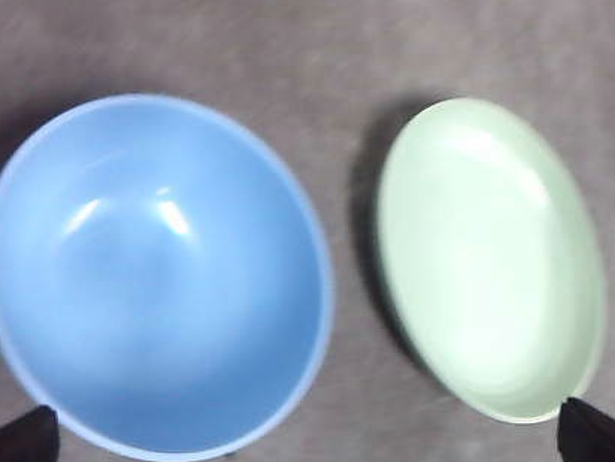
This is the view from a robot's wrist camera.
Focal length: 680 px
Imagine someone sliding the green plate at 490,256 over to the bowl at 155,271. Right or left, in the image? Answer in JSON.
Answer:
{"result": "left"}
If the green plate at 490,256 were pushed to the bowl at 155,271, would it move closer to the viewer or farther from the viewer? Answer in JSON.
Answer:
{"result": "closer"}
